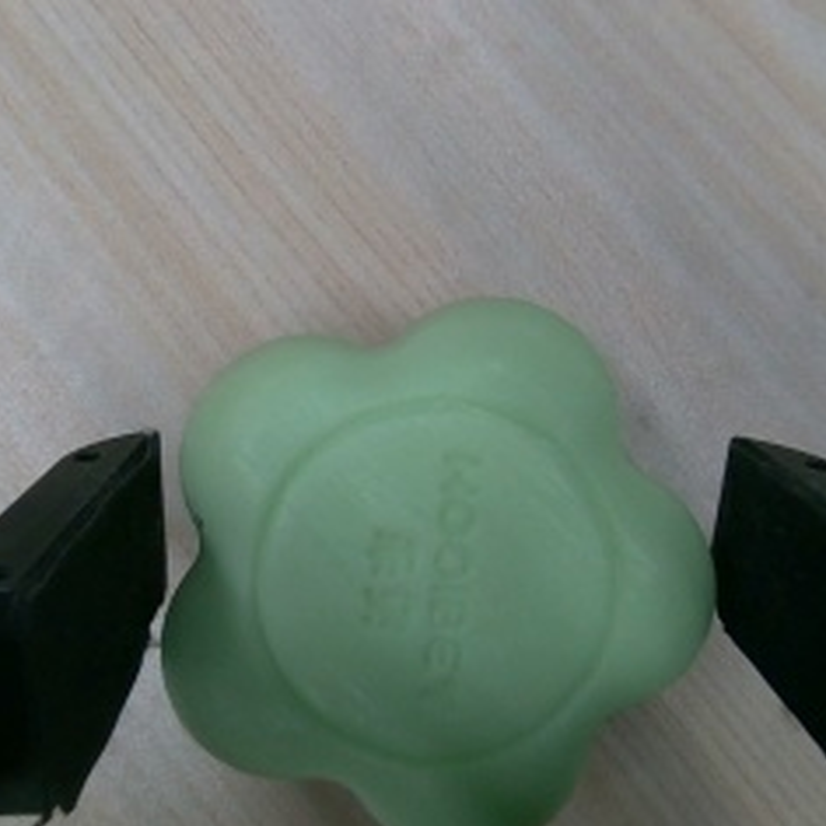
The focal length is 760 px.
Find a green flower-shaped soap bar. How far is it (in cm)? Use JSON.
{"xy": [442, 596], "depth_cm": 8.0}
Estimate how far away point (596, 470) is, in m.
0.08
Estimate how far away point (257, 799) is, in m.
0.12
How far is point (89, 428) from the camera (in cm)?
11.8
